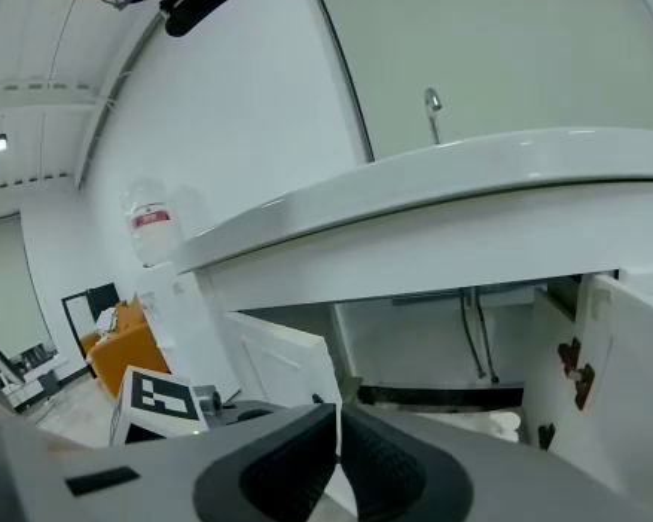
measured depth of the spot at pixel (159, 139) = 120.7 cm
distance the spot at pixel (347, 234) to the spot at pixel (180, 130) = 139.2 cm
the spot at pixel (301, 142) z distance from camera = 78.8 cm
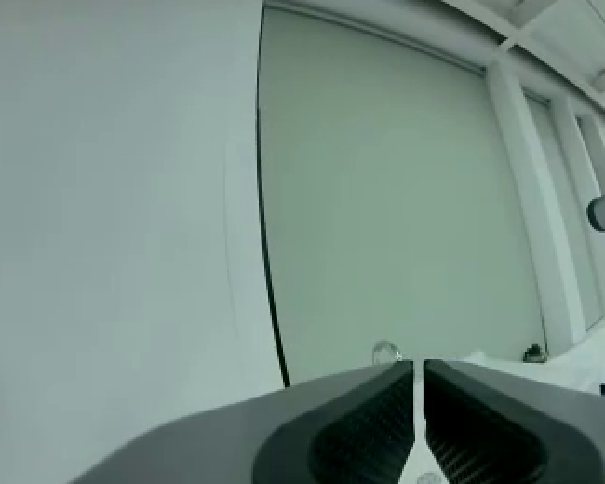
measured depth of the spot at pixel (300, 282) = 98.3 cm
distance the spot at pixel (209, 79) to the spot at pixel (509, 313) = 169.0 cm
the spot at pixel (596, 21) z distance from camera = 103.0 cm
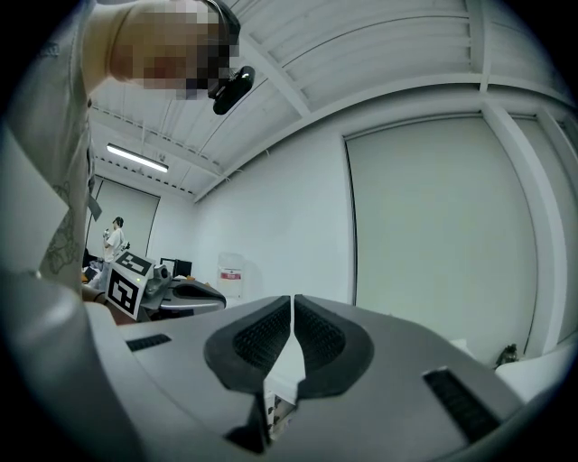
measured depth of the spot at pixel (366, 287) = 84.1 cm
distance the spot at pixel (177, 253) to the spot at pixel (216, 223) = 190.0 cm
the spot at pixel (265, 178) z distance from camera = 162.3 cm
